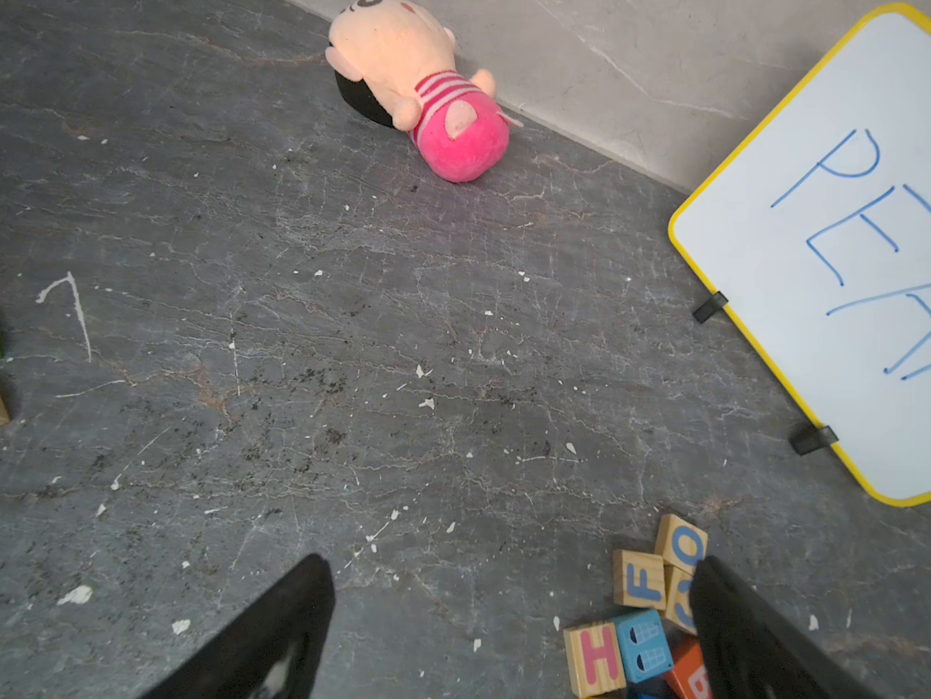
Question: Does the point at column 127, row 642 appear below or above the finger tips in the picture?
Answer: In the picture, the point at column 127, row 642 is below the finger tips.

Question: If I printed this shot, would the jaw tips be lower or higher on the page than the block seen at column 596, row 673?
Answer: The jaw tips are higher in the shot.

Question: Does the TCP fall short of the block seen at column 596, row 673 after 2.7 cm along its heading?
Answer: yes

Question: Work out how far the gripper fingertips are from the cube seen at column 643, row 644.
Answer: The cube seen at column 643, row 644 is 19.7 cm away.

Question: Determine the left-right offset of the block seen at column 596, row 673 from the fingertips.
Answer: 4.4 cm to the right, roughly.

